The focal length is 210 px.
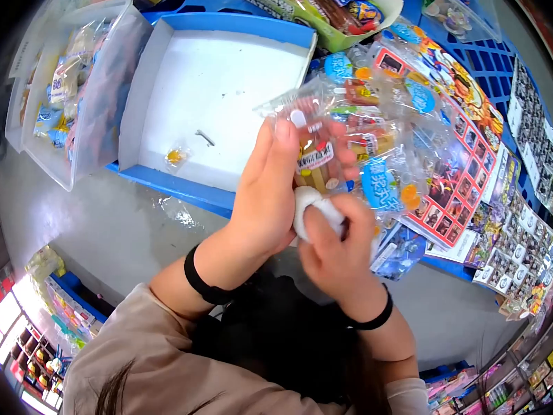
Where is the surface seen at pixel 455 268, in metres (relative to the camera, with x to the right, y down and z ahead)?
(0.478, 0.160, 0.400)

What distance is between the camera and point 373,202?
21.9 cm

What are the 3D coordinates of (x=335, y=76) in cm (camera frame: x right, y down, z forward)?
(7.8, -17.8, 24.0)

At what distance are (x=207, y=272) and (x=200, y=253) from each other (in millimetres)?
20

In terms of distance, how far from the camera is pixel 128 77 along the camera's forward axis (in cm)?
23.7

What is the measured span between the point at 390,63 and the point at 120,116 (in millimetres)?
434

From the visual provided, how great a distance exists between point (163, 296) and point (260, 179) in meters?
0.20

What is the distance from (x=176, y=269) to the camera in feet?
0.71

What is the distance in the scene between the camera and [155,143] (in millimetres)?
324

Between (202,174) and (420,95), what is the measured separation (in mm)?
334

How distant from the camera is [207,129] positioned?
1.037ft

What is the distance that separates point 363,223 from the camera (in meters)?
0.16

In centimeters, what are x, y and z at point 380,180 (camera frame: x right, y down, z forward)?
(11.2, -3.0, 20.9)

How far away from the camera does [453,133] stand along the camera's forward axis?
24.9 centimetres

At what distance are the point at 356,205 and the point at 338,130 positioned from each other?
0.06 meters

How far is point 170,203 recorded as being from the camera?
0.51 meters

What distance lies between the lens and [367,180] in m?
0.21

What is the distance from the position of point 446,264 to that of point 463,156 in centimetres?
28.5
